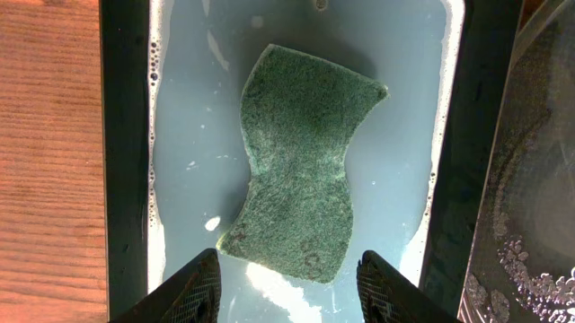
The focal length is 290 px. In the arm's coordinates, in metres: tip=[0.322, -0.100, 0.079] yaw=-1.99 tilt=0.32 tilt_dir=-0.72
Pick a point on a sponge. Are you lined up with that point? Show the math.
Sponge: pixel (300, 161)
Spot straight below the gripper: (277, 208)
Offset right in the image: about 0.012 m
Offset up in the image: about 0.024 m
Image right, in the arm's axes = (cos(yaw), sin(yaw)) = (cos(-1.99), sin(-1.99)) = (-0.407, -0.913)
Image up, in the arm's axes = (-sin(yaw), cos(yaw)) = (0.913, -0.407)
Move = offset right * image right + offset up * image up = 0.012 * (-0.407, -0.913) + 0.024 * (0.913, -0.407) = (0.017, -0.021) m
Target = tip + move = (0.322, -0.100) + (0.017, -0.021) = (0.339, -0.121) m
Distance to move = sqrt(0.017^2 + (-0.021)^2) = 0.027 m
Lined up (within 0.02 m)? 0.027 >= 0.02, so no
